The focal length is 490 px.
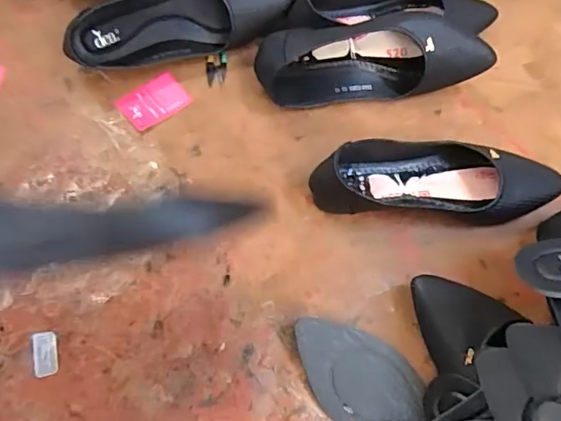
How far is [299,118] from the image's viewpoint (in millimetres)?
574

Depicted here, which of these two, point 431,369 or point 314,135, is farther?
point 314,135

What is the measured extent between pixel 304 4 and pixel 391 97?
0.146 meters

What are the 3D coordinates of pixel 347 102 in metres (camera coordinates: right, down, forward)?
(0.080, -0.128, 0.582)

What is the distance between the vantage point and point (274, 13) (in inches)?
23.07

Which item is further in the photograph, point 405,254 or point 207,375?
point 405,254

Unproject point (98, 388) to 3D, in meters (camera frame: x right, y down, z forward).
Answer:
(-0.166, 0.162, 0.448)

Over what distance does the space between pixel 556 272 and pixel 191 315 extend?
0.316 metres

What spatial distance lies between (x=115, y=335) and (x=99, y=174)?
0.176 m

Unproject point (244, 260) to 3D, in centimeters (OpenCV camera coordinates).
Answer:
(-3.6, 5.1, 50.1)

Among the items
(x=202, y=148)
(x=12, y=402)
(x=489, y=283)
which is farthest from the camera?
(x=202, y=148)

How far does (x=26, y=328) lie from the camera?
0.466 m

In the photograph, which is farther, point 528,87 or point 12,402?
point 528,87

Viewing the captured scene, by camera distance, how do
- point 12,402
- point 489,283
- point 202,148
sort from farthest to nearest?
1. point 202,148
2. point 489,283
3. point 12,402

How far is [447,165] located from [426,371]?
0.738 feet

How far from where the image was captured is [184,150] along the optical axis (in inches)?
21.81

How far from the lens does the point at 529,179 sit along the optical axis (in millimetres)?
517

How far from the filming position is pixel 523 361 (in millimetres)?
377

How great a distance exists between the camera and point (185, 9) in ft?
1.894

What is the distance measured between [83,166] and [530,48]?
56.6 centimetres

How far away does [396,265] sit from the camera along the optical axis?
50.5 centimetres

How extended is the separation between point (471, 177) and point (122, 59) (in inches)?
16.88

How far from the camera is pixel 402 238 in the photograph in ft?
1.702
